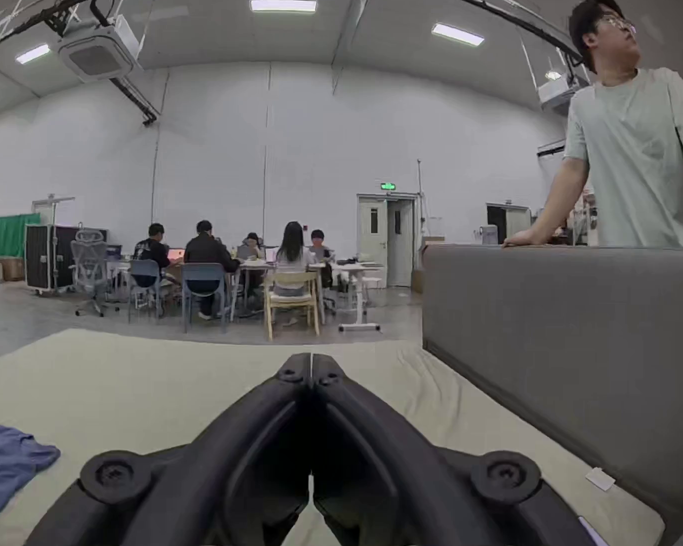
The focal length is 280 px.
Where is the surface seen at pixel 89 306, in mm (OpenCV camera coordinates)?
(-3768, 645, 3171)

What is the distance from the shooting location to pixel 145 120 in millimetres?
4839

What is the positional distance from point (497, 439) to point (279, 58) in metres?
7.598

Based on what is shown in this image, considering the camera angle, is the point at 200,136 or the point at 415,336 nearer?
the point at 415,336

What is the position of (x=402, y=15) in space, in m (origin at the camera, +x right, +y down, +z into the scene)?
(1.390, -5.020, 4.004)

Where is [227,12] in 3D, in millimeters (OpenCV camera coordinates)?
(-2060, -4960, 3553)

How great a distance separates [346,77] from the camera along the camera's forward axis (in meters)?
5.917

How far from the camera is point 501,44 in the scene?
4.509 m

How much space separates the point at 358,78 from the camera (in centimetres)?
598.5

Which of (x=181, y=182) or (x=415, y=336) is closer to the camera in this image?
(x=415, y=336)

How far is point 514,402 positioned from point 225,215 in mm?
5965

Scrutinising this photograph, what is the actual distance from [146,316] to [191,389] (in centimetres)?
323.4

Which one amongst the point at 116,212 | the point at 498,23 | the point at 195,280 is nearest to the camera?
the point at 195,280

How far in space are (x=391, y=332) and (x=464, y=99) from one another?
23.544ft

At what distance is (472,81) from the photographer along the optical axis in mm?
6360

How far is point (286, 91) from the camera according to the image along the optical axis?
5.648 metres

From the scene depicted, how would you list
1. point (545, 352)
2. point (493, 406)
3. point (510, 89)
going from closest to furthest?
1. point (545, 352)
2. point (493, 406)
3. point (510, 89)

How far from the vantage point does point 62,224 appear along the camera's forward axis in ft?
15.223

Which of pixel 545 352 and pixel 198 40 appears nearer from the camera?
pixel 545 352

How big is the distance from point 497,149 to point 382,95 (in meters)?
3.784

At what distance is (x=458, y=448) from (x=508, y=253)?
58.8cm

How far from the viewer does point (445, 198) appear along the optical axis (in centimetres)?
678.4

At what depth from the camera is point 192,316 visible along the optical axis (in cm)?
354.7
